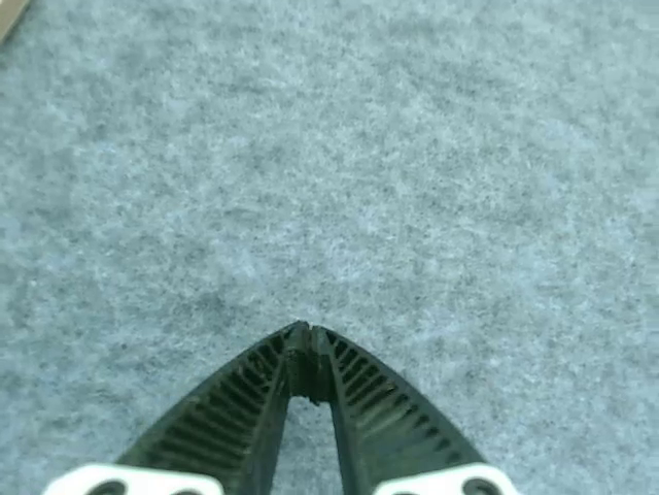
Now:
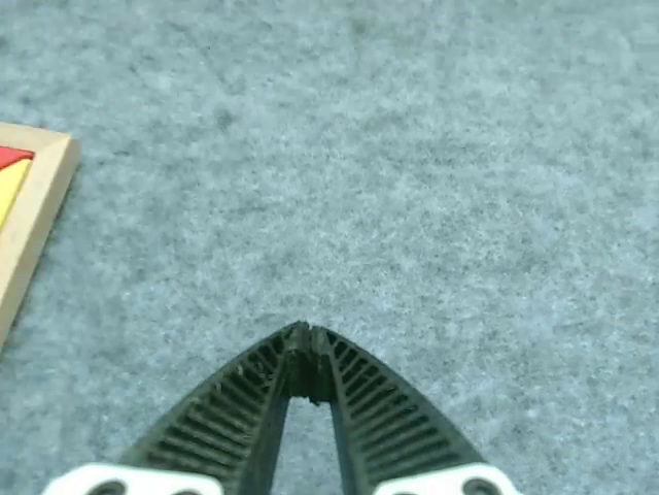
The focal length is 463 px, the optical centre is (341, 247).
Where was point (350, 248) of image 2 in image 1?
[346, 158]
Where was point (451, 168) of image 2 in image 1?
[471, 100]
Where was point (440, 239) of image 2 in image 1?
[441, 172]
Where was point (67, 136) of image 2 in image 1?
out of view
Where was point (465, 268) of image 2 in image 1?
[460, 208]
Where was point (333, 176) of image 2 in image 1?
[344, 76]
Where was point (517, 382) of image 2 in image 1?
[482, 330]
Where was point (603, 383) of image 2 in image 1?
[561, 347]
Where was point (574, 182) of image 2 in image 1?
[588, 146]
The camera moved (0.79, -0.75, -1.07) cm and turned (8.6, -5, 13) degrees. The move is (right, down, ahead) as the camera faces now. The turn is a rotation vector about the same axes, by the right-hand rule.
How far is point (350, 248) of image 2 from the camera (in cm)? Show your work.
Match in image 1: (346, 158)
Lens distortion: small
With the camera's turn undone = (346, 158) rotated by (-8.6, 5, -13) degrees = (374, 224)
Shift in x = 374 - 350 = 24 px
Pixels from centre = 374 - 341 = 33 px
Depth = (focal length × move right - pixels from centre × move ahead) / shift = (463 × 0.79 - 33 × (-1.07)) / 24 = (365.77 - (-35.31)) / 24 = 401.08 / 24 = 16.7 cm
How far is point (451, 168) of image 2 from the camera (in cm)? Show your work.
Match in image 1: (471, 100)
Lens distortion: small
With the camera's turn undone = (471, 100) rotated by (-8.6, 5, -13) degrees = (481, 141)
Shift in x = 481 - 451 = 30 px
Pixels from centre = 481 - 341 = 140 px
Depth = (focal length × move right - pixels from centre × move ahead) / shift = (463 × 0.79 - 140 × (-1.07)) / 30 = (365.77 - (-149.8)) / 30 = 515.57 / 30 = 17.2 cm
